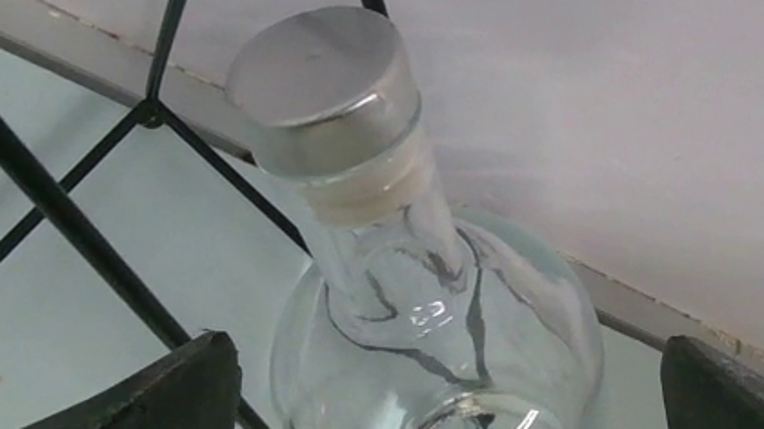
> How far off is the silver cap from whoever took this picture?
135 millimeters
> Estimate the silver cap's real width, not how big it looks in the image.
29 millimeters
